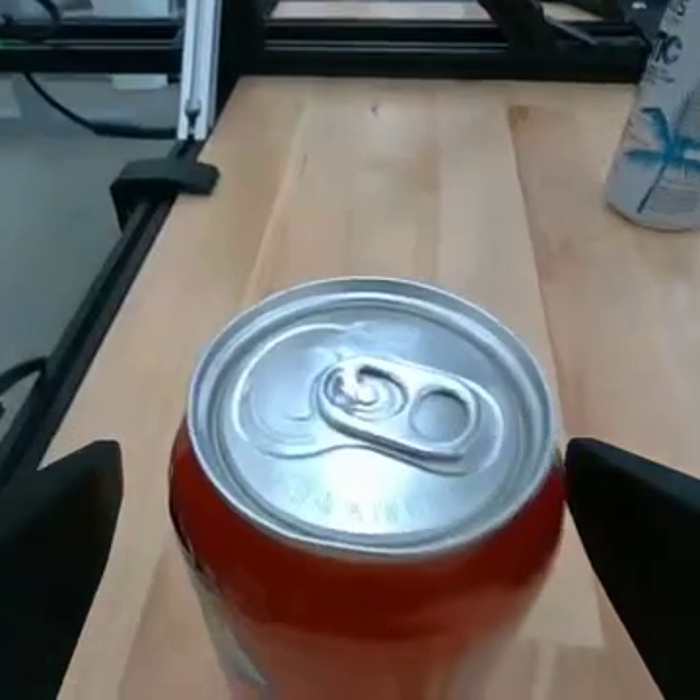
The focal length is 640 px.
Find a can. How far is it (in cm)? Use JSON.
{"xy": [366, 473], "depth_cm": 8.3}
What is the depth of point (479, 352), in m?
0.099
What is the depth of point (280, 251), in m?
0.327
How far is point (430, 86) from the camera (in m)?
0.465
